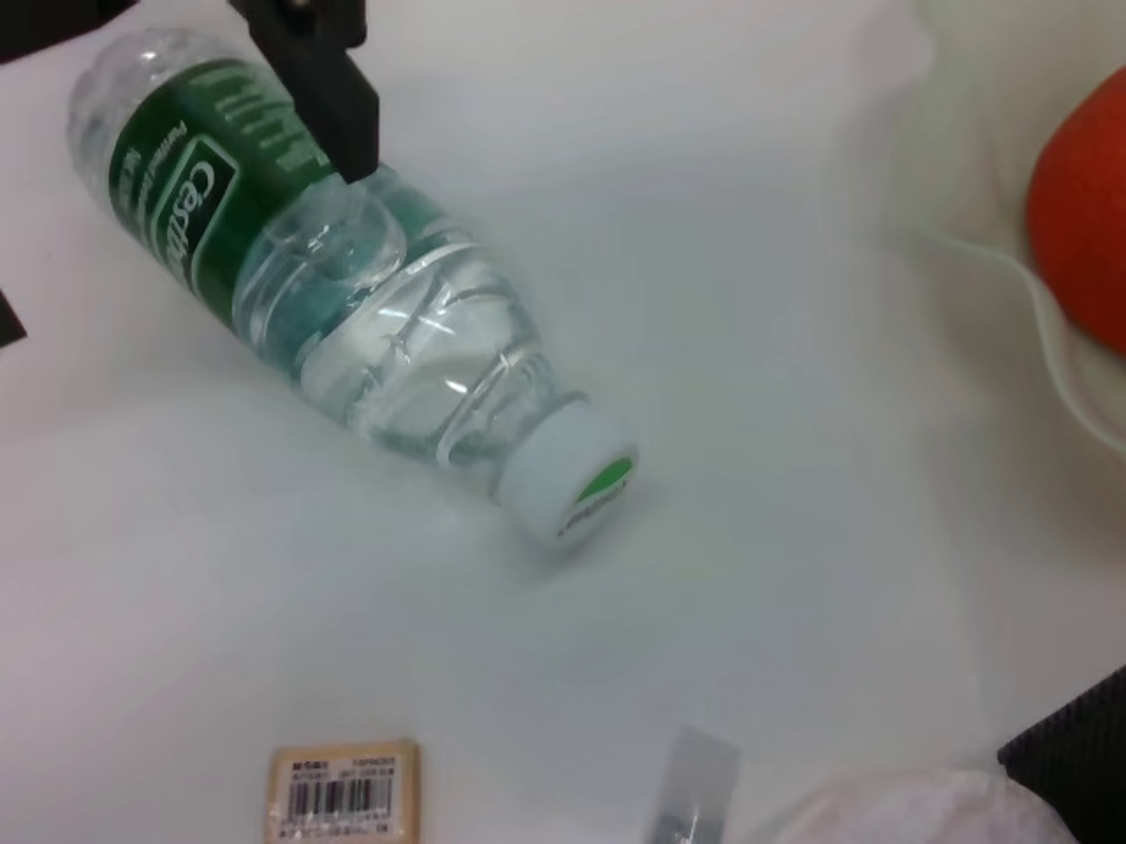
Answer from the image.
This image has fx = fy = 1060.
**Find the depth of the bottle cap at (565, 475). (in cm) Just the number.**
23.6

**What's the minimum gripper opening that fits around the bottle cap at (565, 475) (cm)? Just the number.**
3.1

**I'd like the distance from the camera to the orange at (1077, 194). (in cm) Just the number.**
27.4

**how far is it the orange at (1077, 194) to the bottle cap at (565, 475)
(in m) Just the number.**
0.153

